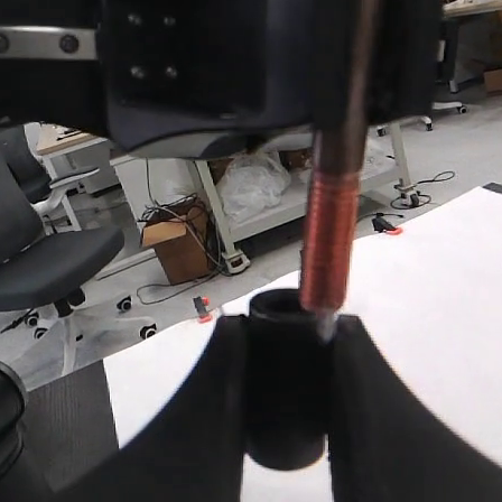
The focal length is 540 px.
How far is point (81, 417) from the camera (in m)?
0.584
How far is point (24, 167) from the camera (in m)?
2.886
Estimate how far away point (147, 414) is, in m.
0.555
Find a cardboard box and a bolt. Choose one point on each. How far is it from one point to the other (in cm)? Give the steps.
Cardboard box: at (182, 256), depth ≈ 260.6 cm
Bolt: at (70, 43), depth ≈ 15.7 cm
Offset across the image ≈ 51.3 cm
Depth offset = 260.6 - 15.7 = 244.9 cm
Distance = sqrt(offset across the image^2 + depth offset^2) = sqrt(51.3^2 + 244.9^2) = 250.2 cm
